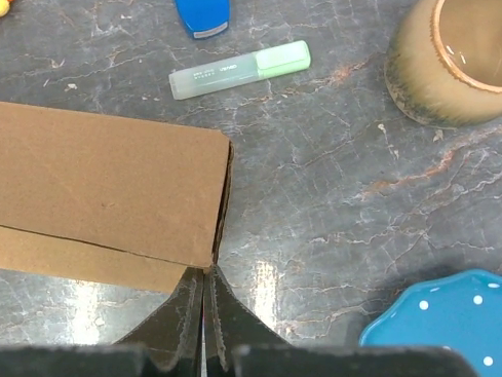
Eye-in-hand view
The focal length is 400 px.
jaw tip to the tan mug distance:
29 centimeters.
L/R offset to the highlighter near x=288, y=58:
Right 7 centimeters.
